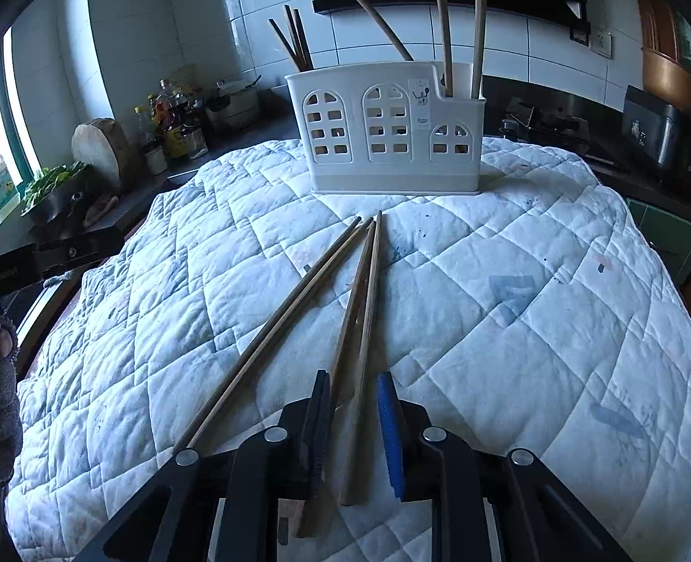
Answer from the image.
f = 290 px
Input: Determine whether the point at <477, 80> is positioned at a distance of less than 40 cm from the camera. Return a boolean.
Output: true
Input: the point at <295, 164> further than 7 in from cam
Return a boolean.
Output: true
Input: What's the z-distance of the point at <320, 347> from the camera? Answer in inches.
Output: About 6.8 in from the camera.
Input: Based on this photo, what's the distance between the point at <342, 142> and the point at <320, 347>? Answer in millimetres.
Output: About 211 mm apart.
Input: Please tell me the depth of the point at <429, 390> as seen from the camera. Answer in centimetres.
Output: Maybe 14.3 cm.
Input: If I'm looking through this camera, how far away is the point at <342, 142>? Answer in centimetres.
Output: Approximately 27.8 cm.
